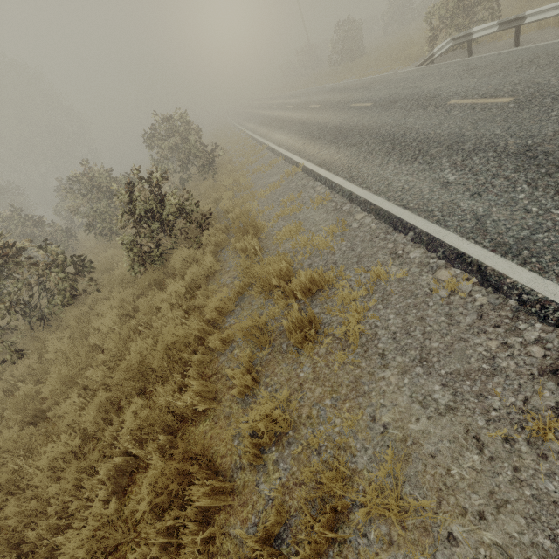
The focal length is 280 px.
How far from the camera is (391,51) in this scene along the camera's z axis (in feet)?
61.6

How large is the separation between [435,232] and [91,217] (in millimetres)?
13340

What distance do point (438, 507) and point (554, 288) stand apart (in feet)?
7.46

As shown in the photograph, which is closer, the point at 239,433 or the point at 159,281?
the point at 239,433

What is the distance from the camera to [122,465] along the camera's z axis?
140 inches

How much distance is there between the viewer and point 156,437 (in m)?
3.91

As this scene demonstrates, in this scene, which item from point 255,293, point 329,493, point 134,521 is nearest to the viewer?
point 329,493

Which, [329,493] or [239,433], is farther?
[239,433]

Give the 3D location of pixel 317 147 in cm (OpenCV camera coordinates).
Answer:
(133, -465, 982)

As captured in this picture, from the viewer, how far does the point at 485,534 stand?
187 cm

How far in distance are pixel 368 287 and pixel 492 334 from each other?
1.55 meters

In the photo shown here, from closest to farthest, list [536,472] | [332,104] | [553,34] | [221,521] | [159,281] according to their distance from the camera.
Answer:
[536,472] → [221,521] → [159,281] → [553,34] → [332,104]

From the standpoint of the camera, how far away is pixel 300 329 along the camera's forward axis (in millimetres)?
3773

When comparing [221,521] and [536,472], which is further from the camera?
[221,521]

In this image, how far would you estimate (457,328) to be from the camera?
300 cm

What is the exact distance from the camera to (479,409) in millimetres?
2393

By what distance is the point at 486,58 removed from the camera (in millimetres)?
9047

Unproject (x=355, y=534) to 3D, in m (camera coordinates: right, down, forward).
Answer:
(0.59, 1.96, 2.15)

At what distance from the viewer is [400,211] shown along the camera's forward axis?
4.79m

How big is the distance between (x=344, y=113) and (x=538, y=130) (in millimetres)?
8300

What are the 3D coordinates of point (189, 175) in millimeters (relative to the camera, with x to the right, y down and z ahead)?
(-4609, -5277, 14250)

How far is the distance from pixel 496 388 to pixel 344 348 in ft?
4.85
